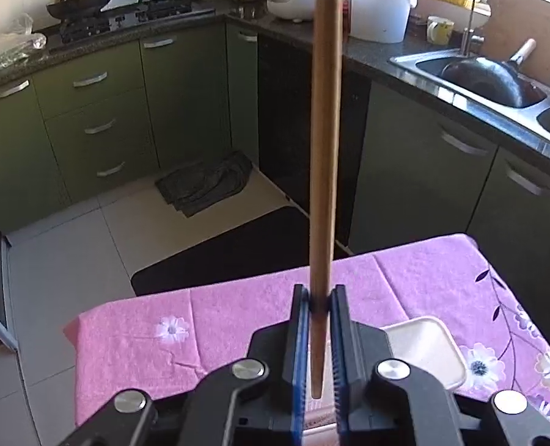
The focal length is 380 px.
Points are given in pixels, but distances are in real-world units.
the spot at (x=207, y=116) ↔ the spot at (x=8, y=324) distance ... 4.3 feet
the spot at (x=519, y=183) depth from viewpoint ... 2.2 feet
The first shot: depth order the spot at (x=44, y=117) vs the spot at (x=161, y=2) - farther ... The spot at (x=161, y=2)
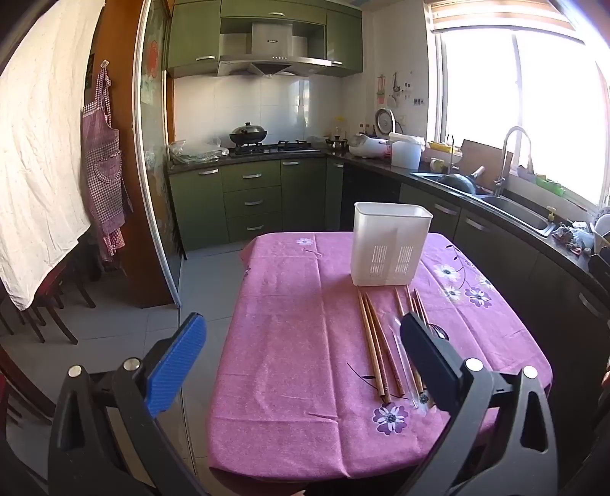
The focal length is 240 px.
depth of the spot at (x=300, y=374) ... 1.0 feet
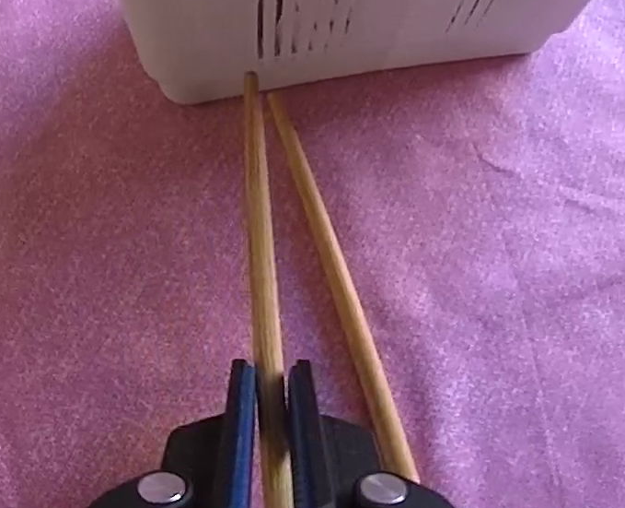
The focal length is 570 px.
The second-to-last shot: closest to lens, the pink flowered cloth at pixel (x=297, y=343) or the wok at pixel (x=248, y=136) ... The pink flowered cloth
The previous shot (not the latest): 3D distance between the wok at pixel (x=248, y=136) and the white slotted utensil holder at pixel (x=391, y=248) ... 5.5 feet
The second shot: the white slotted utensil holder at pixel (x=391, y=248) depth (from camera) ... 1.3 feet
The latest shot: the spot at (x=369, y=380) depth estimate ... 0.5 feet
